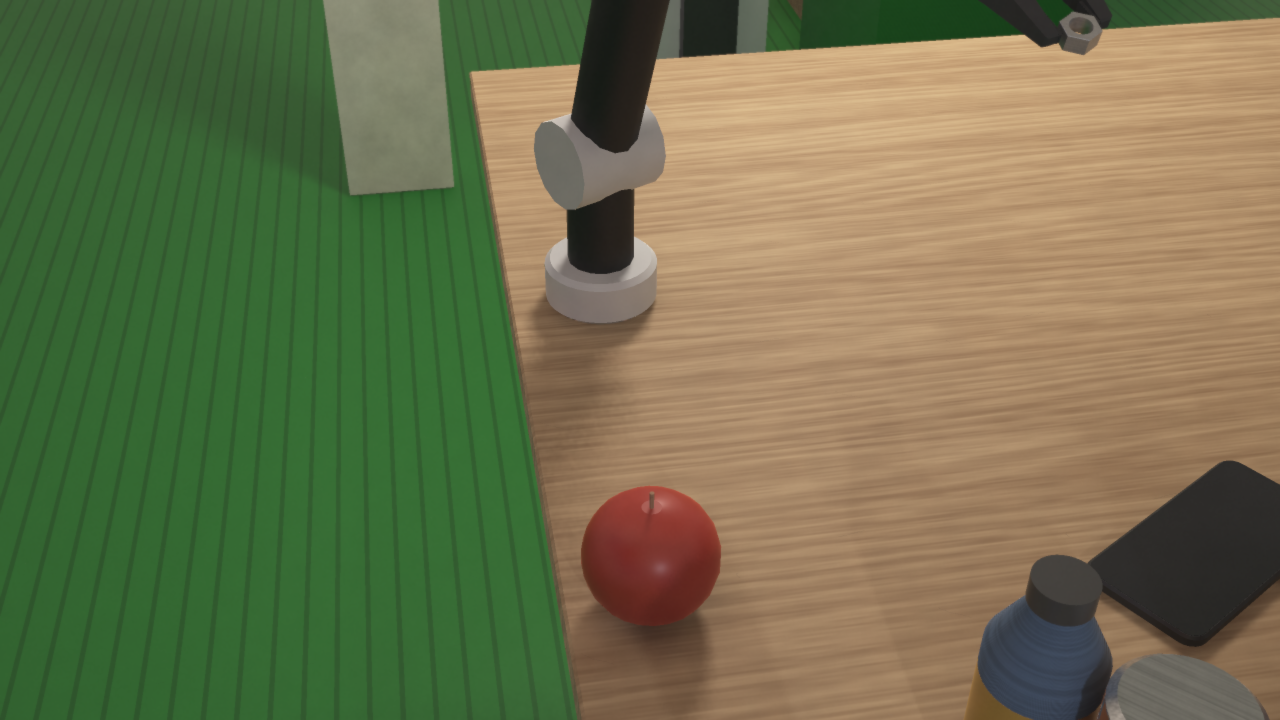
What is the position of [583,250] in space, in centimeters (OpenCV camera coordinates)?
(-4.1, -7.9, 97.2)

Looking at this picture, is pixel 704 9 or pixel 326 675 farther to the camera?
pixel 704 9

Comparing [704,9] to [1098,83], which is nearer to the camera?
[1098,83]

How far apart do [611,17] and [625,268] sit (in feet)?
0.68

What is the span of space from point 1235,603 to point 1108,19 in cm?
35.7

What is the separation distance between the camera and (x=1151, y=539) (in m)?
0.80

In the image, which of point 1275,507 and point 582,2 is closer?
point 1275,507

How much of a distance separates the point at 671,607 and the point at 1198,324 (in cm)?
50.6

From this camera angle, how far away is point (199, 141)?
277.0 cm

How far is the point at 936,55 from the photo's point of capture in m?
1.38

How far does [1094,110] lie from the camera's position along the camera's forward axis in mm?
1281

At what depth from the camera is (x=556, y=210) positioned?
3.684ft

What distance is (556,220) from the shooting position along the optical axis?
43.70 inches

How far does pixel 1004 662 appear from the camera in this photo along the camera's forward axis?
59.3 cm

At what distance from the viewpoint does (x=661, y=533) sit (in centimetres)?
71.4

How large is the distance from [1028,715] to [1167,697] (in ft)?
0.20

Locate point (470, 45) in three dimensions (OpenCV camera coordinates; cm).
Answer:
(-39.7, -73.7, 317.0)
